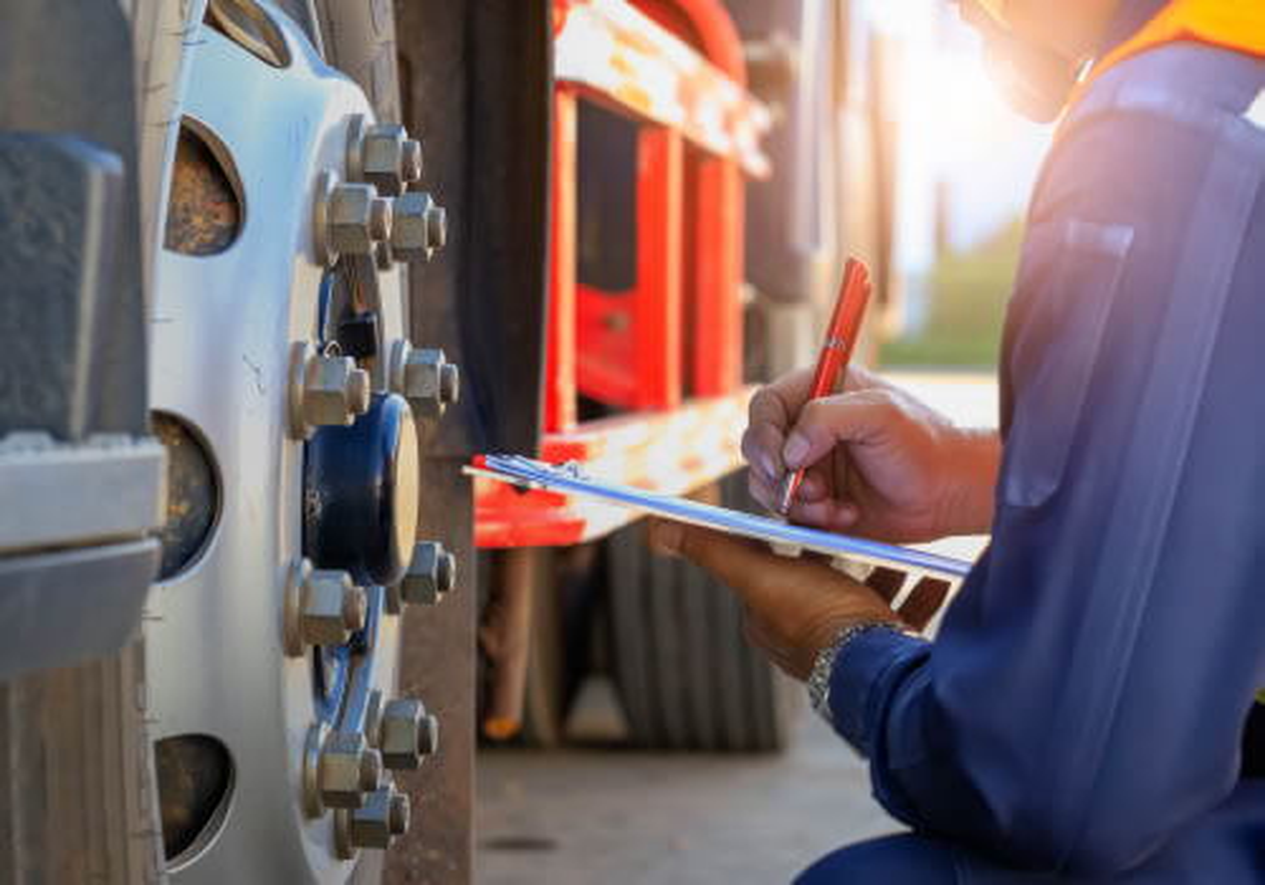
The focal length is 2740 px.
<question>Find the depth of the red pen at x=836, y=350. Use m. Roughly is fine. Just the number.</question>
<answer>1.64</answer>
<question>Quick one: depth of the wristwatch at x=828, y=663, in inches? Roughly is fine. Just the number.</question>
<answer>57</answer>
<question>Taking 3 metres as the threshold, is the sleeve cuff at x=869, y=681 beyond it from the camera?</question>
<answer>Nope.</answer>
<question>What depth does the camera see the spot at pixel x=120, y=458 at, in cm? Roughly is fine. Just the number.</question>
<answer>105</answer>
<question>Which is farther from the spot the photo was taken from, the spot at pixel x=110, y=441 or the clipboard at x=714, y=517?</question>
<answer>clipboard at x=714, y=517</answer>
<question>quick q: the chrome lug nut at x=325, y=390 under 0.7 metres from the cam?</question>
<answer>Nope.</answer>
